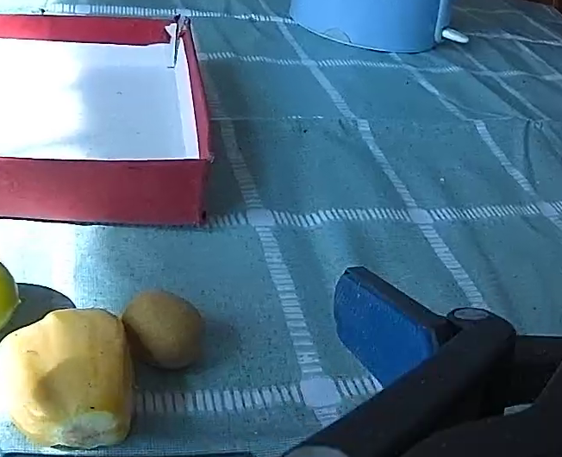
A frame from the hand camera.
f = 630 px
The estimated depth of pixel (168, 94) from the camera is 39.9 cm.
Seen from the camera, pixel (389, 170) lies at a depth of 37.5 cm.
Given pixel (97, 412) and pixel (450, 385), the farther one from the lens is pixel (97, 412).
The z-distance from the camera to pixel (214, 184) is 33.1 cm.
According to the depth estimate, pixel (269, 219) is 31.3 cm from the camera.
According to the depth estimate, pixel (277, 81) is 45.9 cm from the camera.
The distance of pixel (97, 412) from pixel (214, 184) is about 17.2 cm.
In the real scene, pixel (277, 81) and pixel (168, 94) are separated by 9.4 cm, point to point.
